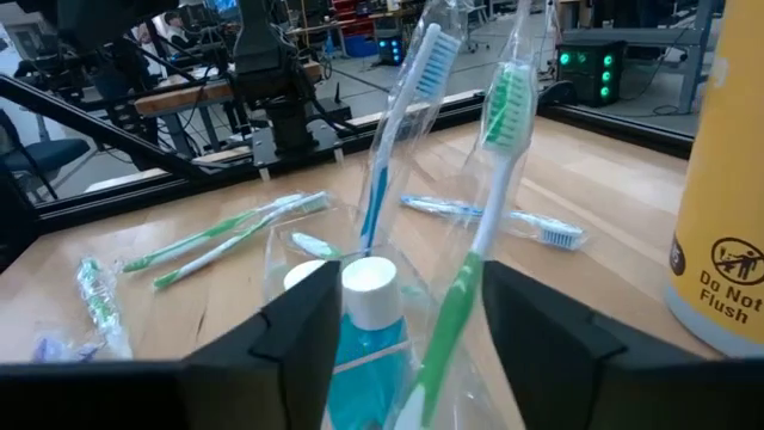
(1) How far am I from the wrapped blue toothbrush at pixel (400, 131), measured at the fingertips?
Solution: Around 3.6 inches
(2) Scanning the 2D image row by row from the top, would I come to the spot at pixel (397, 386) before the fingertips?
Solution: No
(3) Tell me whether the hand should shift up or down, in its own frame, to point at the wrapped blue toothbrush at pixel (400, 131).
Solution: Up
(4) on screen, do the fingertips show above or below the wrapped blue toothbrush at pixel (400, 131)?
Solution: Below
